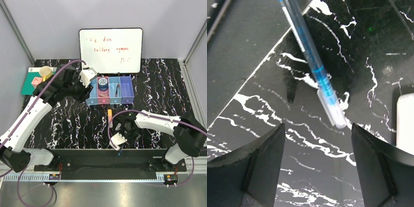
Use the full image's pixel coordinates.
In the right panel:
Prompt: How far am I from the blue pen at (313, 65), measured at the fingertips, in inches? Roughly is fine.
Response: 2 inches

